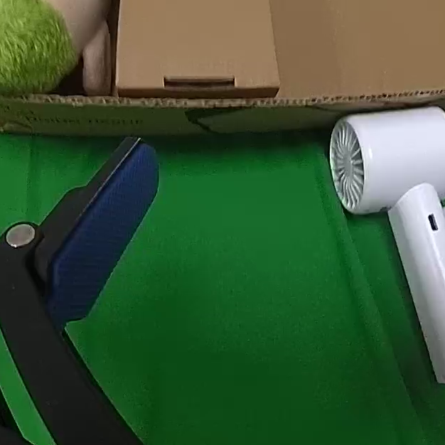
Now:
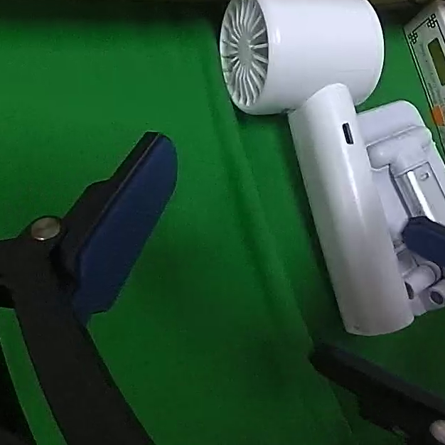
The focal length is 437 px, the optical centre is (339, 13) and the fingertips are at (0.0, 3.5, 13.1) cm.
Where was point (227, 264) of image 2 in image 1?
[340, 333]
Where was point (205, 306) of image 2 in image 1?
[320, 366]
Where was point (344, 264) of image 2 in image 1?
[433, 328]
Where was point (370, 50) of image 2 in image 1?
out of view
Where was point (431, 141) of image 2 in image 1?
out of view
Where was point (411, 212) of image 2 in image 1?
out of view
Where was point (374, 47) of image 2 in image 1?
out of view
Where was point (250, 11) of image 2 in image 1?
[349, 135]
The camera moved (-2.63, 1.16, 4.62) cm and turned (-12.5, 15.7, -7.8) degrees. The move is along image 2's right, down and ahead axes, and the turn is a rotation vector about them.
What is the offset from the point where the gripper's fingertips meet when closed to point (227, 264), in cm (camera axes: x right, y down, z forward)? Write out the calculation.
Match in image 1: (340, 333)
Lens distortion: too large to triangulate
Estimated depth ~ 15.7 cm
Right of the camera ~ -4.7 cm
Down from the camera ~ 10.5 cm
From the fingertips = (right, down, depth) - fingertips = (-4.7, 10.5, 15.7) - (0.0, 3.5, 13.1) = (-4.7, 7.0, 2.6) cm
If I closed now, would that point be between the fingertips? no
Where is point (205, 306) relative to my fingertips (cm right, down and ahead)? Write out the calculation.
Match in image 1: (320, 366)
Lens distortion: too large to triangulate
Estimated depth ~ 14.1 cm
Right of the camera ~ -5.4 cm
Down from the camera ~ 11.8 cm
From the fingertips = (right, down, depth) - fingertips = (-5.4, 11.8, 14.1) - (0.0, 3.5, 13.1) = (-5.4, 8.3, 1.0) cm
If I closed now, would that point be between the fingertips? no
